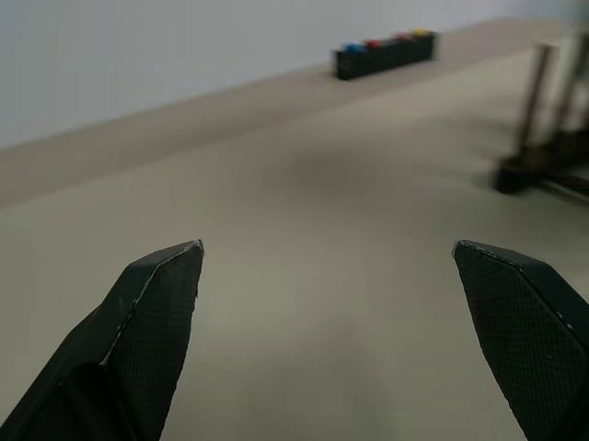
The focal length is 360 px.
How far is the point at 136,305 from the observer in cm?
6.4

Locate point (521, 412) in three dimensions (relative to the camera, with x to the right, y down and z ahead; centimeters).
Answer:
(4.6, 3.9, 7.2)

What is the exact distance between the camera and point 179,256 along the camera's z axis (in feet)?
0.28

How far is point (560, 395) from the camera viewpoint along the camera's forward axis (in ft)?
0.20

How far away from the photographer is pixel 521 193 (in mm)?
265

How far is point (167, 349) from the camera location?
75 mm

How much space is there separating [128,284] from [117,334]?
0.01 metres

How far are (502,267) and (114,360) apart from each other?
0.258 ft

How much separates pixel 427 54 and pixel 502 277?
62.7 centimetres

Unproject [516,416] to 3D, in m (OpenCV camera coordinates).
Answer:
(0.046, 0.041, 0.074)

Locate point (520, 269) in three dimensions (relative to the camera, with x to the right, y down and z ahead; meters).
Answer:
(0.046, 0.010, 0.073)

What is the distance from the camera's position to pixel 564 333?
6.1cm

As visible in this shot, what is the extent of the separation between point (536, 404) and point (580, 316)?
2.0 centimetres

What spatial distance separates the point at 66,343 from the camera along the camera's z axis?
0.06 m

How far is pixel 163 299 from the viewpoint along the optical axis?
0.245ft

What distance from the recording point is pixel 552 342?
6.3 cm

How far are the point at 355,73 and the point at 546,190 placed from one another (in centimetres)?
37.4
